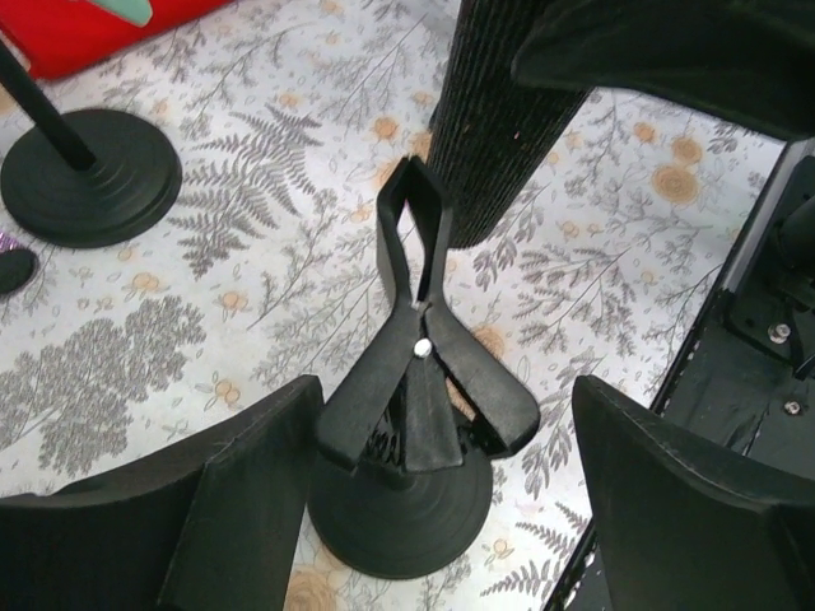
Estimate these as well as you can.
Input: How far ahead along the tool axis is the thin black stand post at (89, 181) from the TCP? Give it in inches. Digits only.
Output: 8.5
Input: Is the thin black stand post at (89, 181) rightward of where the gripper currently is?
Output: No
